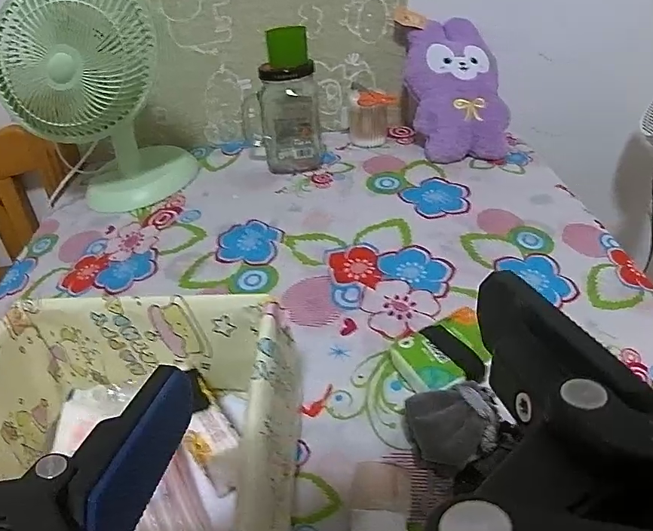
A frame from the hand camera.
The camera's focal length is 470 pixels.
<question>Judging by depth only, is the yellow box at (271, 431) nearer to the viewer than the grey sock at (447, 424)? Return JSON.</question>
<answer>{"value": true}</answer>
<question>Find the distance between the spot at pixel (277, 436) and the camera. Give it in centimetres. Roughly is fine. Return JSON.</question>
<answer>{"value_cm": 22}</answer>
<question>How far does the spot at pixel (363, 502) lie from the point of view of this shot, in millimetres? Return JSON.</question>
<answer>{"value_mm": 246}</answer>
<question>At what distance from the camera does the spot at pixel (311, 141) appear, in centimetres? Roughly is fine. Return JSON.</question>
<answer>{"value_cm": 58}</answer>
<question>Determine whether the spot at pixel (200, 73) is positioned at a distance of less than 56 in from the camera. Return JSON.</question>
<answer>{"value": true}</answer>
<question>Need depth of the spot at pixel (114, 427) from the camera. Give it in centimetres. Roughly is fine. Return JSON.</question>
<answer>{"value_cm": 9}</answer>
